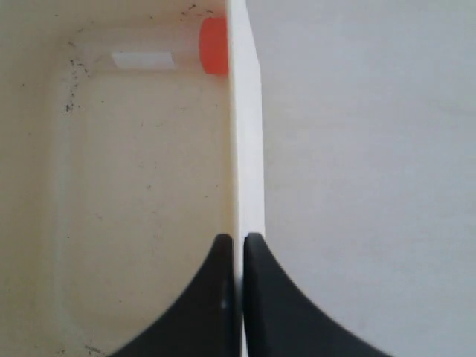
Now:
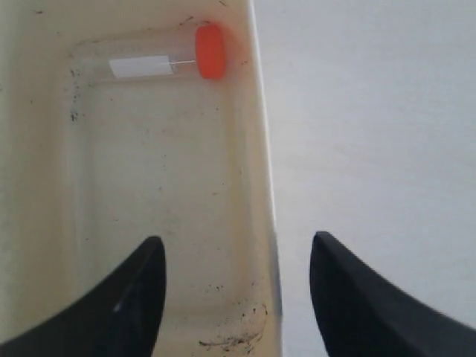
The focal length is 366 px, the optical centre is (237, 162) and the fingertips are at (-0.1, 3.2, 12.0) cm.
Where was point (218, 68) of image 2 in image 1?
[221, 63]
